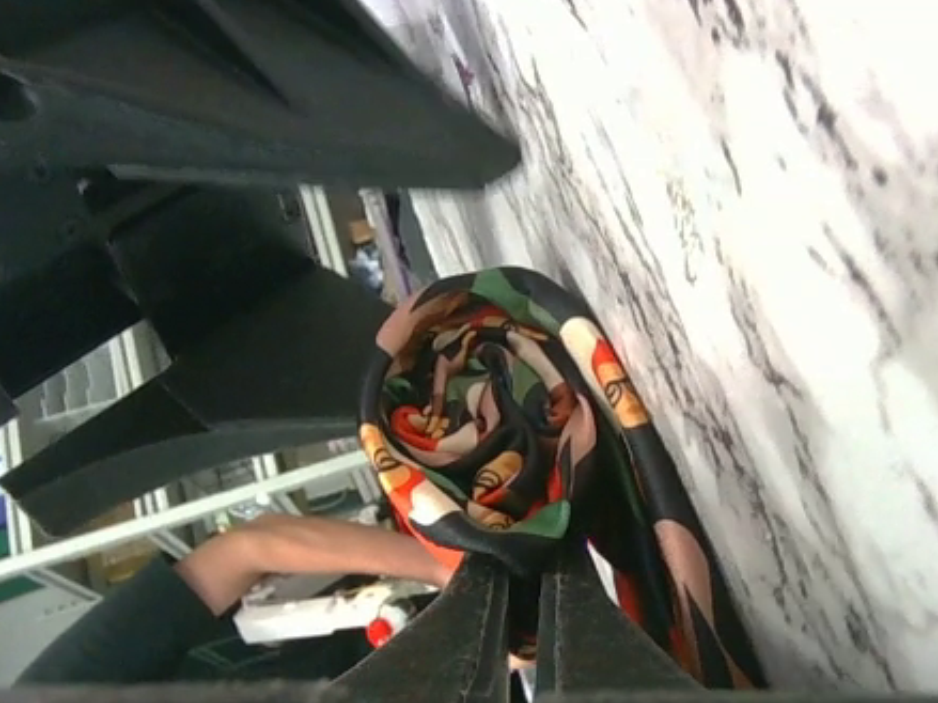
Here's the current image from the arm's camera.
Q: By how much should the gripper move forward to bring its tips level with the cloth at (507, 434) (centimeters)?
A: About 0.7 centimeters along the axis.
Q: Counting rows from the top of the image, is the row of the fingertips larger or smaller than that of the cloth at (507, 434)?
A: The row number is larger for the fingertips.
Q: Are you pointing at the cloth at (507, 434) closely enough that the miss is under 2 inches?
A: Yep.
